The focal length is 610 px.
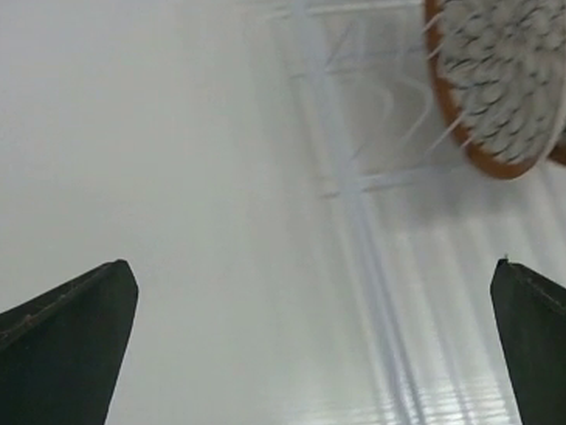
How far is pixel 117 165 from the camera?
451mm

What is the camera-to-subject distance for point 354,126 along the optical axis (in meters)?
0.484

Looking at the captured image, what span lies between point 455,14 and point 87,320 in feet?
1.263

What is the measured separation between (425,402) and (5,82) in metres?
0.383

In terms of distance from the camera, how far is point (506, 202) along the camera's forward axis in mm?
466

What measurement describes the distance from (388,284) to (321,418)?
0.103m

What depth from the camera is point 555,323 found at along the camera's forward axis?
10.5 cm

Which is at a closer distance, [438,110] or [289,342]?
[289,342]

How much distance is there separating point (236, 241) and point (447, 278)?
0.507ft

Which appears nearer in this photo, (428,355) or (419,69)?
(428,355)

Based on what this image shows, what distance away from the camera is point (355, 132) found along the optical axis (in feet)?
1.578

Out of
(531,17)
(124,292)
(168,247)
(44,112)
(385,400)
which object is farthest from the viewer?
(44,112)

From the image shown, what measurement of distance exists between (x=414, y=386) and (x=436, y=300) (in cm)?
6.6

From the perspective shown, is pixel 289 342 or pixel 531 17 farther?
pixel 289 342

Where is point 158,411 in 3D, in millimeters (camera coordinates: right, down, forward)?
(-75, 122, 382)

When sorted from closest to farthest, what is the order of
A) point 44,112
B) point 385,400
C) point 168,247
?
point 385,400
point 168,247
point 44,112

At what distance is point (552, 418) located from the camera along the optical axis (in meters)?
0.108

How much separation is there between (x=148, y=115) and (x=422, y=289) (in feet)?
0.797

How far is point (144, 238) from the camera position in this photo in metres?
0.429

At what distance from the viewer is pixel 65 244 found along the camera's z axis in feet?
1.381

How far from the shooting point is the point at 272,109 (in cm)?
48.3

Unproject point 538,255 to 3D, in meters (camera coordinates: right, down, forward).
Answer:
(0.195, 0.033, 0.449)

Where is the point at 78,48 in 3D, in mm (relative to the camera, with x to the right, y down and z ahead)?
(-160, -129, 490)
